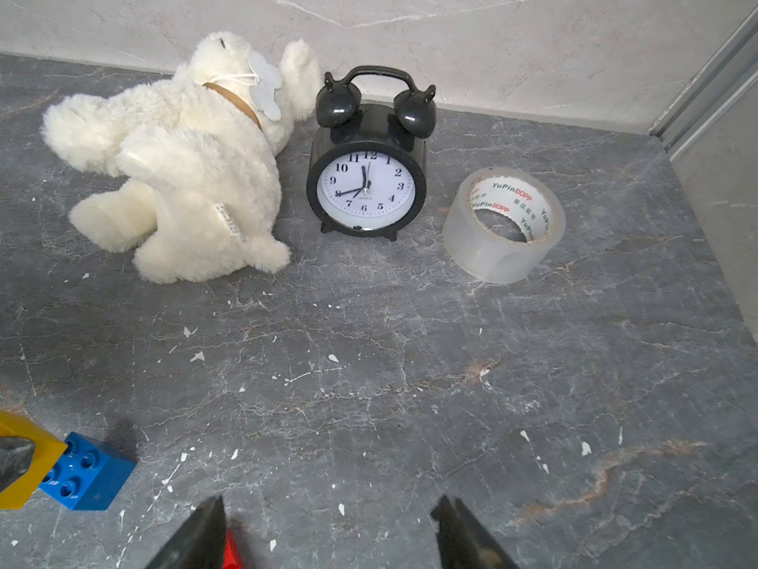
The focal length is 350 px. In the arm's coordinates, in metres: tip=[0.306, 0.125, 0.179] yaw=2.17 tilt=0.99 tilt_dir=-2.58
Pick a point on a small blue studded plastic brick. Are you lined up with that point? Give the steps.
Small blue studded plastic brick: pixel (86, 476)
Where the gripper would land if lowered vertically: (325, 523)
Offset right in the image ≈ -0.141 m
Offset up in the image ≈ 0.020 m
Image right, in the arm's axes = (cos(yaw), sin(yaw)) = (cos(2.17), sin(2.17)) = (-0.564, 0.826)
Image up, in the arm's axes = (-sin(yaw), cos(yaw)) = (-0.826, -0.564)
Move = offset right × image right + offset up × image up = -0.141 × (-0.564, 0.826) + 0.020 × (-0.826, -0.564) = (0.063, -0.128) m
Target = tip + move = (0.306, 0.125) + (0.063, -0.128) = (0.369, -0.003) m
Length of the move = √(0.063² + (-0.128)²) = 0.143 m
Lined up (within 0.02 m)? 0.143 ≥ 0.02, so no
